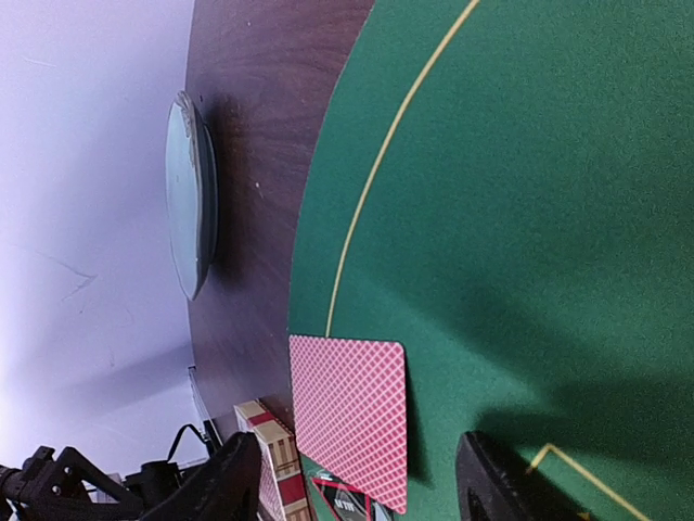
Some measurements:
Prompt: At what distance from the camera does the surface at <473, 302> appear? Tell me briefly.
Response: I'd estimate 90mm.

Prompt: i need the depth for the surface at <279, 270>
Tell me briefly.
Response: Maybe 194mm.

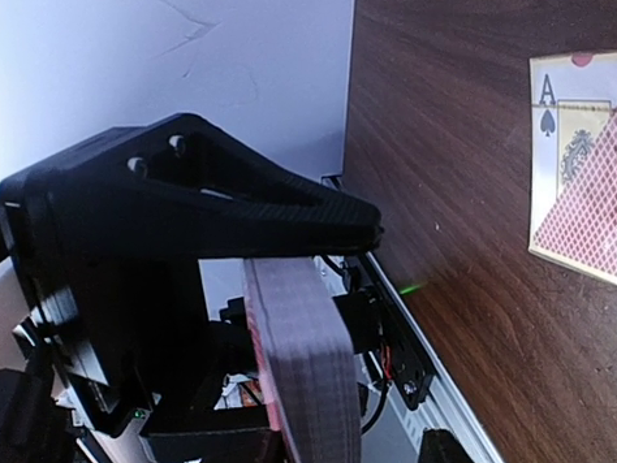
Prompt: At what distance from the camera does the surface at <362, 86> appear? Tell me briefly.
Response: I'd estimate 414mm.

Prompt: i need the depth for the surface at <180, 229>
Tell me briefly.
Response: Maybe 107mm.

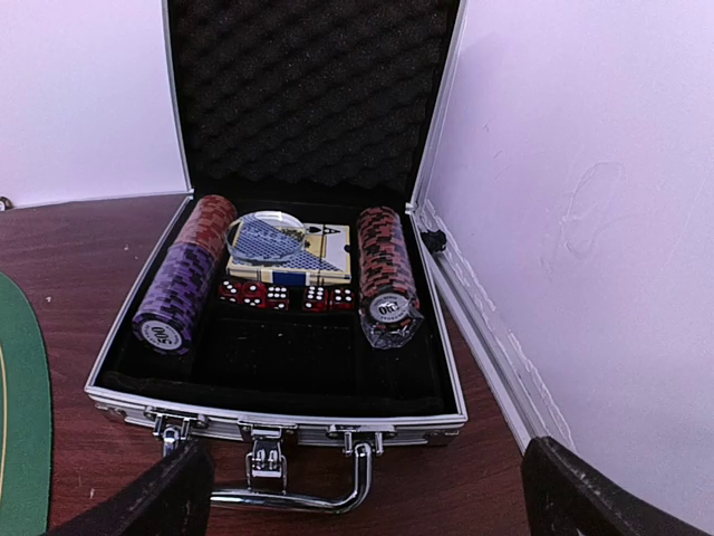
Prompt: At what distance from the camera does the surface at <144, 361> appear? Tell me briefly.
Response: I'd estimate 194mm.

Prompt: i need the depth for the surface at <532, 19>
Tell me briefly.
Response: Maybe 237mm.

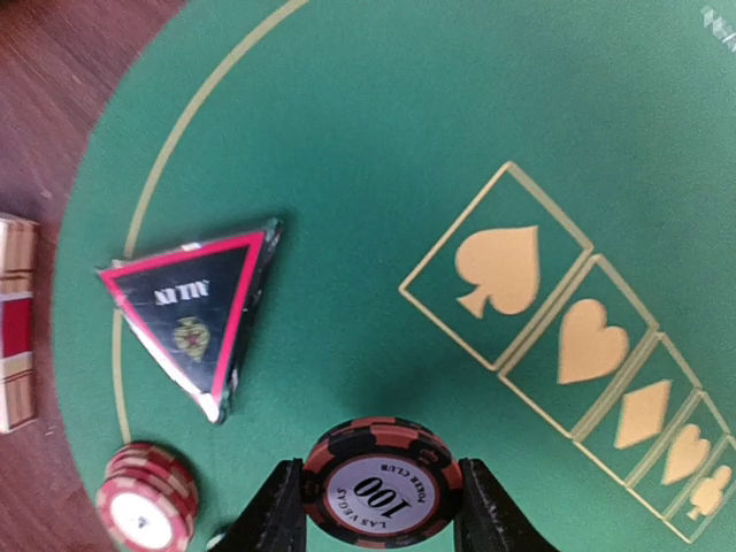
Prompt: At what distance from the camera does the surface at <472, 276> appear? Tell me briefly.
Response: I'd estimate 121mm.

Prompt: i need the depth for the surface at <320, 105>
Tell me briefly.
Response: Maybe 117mm.

